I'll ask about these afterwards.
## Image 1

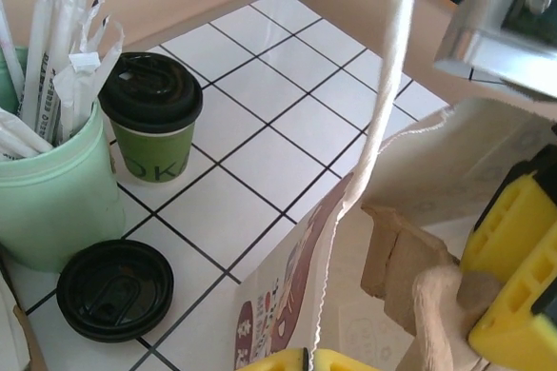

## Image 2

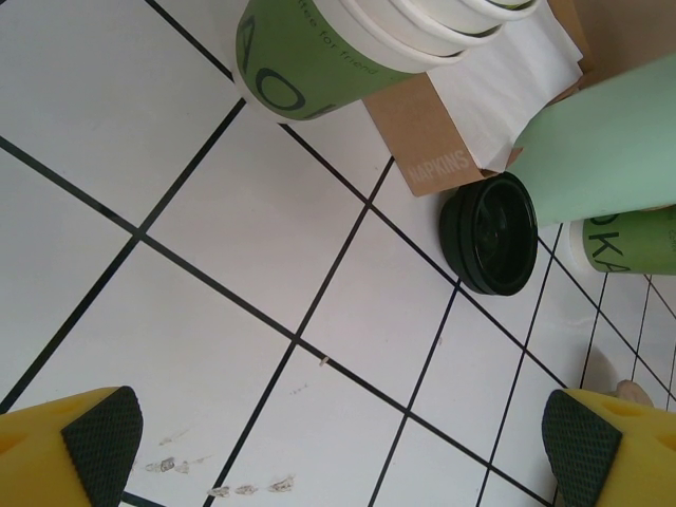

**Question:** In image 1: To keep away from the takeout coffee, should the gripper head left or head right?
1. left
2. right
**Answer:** 2

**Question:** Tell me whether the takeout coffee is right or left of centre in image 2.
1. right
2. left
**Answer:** 1

